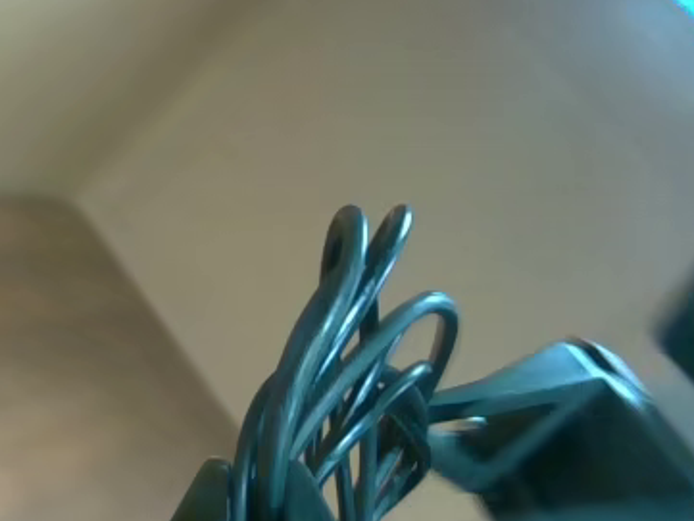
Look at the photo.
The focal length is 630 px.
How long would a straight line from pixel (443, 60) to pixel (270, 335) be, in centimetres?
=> 45.4 cm.
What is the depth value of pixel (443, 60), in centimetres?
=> 85.9 cm.
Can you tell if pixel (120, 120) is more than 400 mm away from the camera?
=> Yes.
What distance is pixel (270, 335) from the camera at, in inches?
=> 36.4 in.
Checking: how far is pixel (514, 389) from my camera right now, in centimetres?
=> 19.9 cm.
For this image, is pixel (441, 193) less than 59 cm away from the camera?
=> No.
